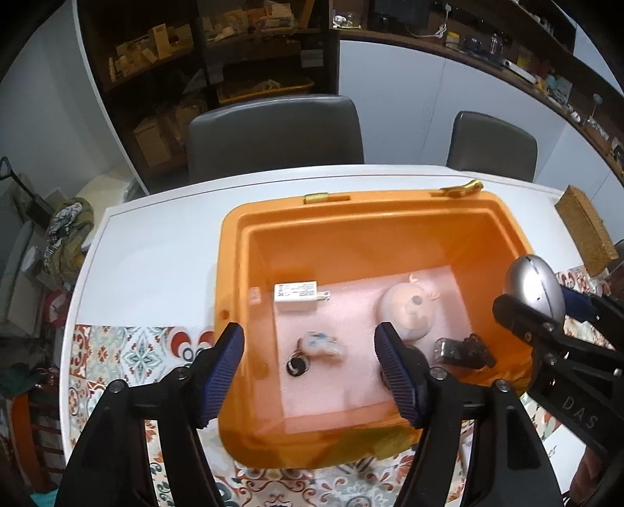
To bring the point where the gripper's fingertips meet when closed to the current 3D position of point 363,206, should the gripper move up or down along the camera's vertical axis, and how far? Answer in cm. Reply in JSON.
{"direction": "up", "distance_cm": 8.6}

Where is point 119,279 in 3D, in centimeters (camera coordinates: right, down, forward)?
(-33.8, 2.6, 32.9)

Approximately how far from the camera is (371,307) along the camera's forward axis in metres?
0.288

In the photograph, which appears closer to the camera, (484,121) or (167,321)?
(167,321)

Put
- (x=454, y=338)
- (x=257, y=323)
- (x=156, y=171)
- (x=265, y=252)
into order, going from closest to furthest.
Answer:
(x=257, y=323)
(x=265, y=252)
(x=454, y=338)
(x=156, y=171)

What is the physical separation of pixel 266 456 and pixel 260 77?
1.168 m

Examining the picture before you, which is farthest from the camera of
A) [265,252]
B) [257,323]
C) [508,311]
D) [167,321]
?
[167,321]

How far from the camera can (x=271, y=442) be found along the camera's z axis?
0.111 meters

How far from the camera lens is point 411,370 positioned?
0.076 m

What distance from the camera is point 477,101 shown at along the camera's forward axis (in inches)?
24.63

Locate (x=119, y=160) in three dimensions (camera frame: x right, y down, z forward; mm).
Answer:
(-1117, -618, 980)

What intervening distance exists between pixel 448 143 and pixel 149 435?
1277 millimetres

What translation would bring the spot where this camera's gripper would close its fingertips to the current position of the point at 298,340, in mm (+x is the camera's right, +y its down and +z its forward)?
(-13, 53, 140)

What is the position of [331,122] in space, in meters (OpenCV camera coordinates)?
(0.047, -0.301, 0.439)

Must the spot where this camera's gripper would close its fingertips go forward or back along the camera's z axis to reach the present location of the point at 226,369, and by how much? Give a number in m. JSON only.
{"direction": "back", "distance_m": 0.045}

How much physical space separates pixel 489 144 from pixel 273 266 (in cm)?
60.4

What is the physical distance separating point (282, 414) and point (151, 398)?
20.2cm

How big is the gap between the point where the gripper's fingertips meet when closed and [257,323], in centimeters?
7.3

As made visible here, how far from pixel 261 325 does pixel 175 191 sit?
15.49 inches

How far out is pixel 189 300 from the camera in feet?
1.015

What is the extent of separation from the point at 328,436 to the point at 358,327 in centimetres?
17.3

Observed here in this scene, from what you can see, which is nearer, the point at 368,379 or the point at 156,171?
the point at 368,379

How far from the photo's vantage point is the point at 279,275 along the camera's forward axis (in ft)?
0.869

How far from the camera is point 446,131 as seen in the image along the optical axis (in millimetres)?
767

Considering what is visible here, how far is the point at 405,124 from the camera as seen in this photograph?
74.5 centimetres

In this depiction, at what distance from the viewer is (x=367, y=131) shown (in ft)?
2.489

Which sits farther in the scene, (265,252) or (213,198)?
(213,198)
